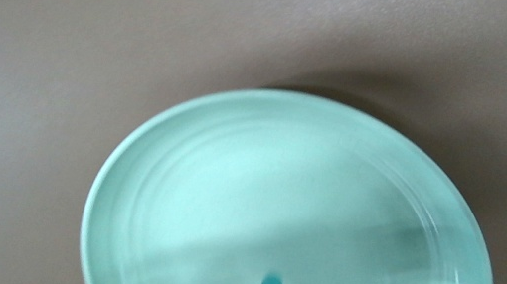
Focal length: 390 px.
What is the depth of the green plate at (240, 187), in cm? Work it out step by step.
Actual span ≈ 18.1 cm
Edges: (83, 220), (484, 246)
Span in pixels = √((484 - 83)² + (246 - 220)²) = 402 px
Depth = focal length · actual span / span in pixels = 390 · 18.1 / 402 = 17.6 cm
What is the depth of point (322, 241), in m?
0.18
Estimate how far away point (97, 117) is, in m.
0.19
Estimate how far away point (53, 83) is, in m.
0.19
